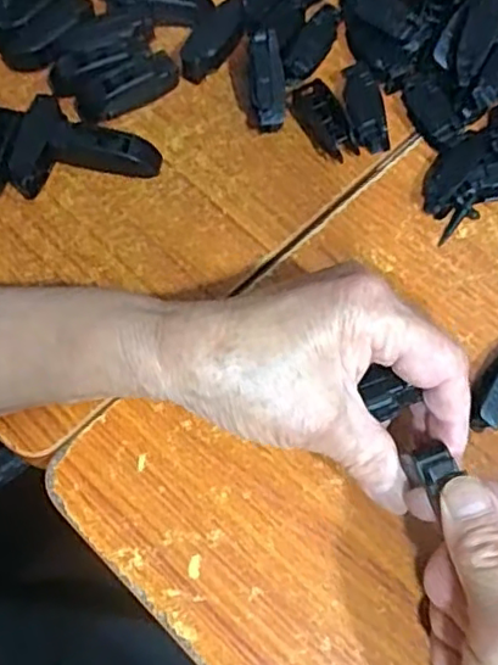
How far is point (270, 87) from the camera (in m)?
0.355
